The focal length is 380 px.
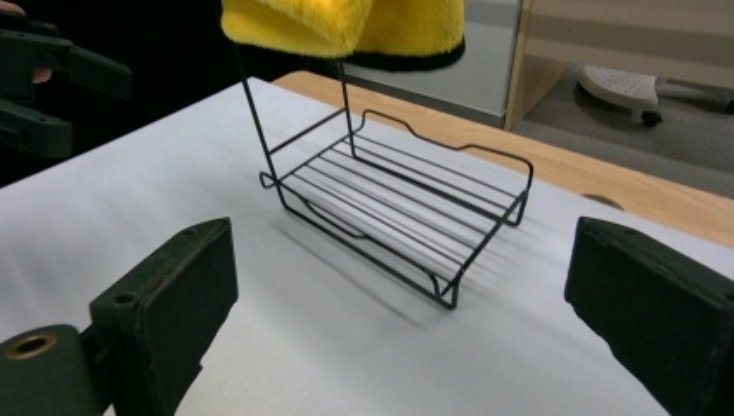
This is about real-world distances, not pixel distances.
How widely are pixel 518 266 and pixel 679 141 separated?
1.519 m

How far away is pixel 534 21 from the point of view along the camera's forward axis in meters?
1.263

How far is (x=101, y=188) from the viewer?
436 millimetres

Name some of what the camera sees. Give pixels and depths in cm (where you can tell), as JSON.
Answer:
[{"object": "towel", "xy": [347, 26]}, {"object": "rack tray", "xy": [407, 208], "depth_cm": 36.3}]

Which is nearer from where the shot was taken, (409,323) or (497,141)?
(409,323)

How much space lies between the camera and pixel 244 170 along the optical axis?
17.18 inches

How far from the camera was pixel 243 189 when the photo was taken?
16.15 inches

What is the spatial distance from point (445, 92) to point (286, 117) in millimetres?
1229

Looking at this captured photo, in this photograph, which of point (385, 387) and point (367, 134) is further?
point (367, 134)

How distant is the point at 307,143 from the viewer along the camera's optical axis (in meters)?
0.468

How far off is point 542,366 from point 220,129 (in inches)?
18.48

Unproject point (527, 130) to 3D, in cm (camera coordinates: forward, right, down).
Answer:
(153.7, 66.4, -32.0)

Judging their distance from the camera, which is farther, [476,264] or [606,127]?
[606,127]

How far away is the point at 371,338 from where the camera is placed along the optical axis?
0.871ft

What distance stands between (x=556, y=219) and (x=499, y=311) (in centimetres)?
11.6

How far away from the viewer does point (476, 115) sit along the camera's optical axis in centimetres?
155.2

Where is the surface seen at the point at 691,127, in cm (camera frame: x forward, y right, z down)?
(142.9, 125.1, -31.2)

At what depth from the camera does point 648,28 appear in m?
1.065
